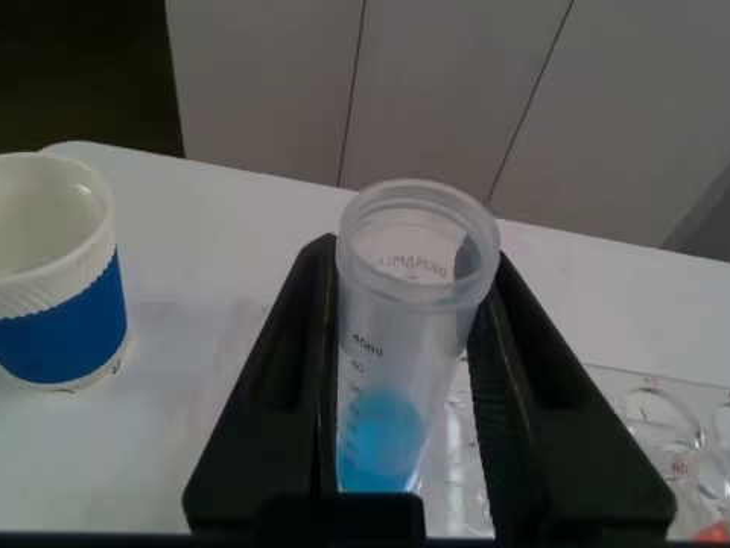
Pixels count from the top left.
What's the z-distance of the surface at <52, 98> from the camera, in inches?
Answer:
~67.8in.
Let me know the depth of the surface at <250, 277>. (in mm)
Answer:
~301mm.
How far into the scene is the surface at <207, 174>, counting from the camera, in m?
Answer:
~0.359m.
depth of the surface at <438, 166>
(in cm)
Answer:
~126.8cm.
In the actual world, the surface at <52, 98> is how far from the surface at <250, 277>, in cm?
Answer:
~188.1cm.
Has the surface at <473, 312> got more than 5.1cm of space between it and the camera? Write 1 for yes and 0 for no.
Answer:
1
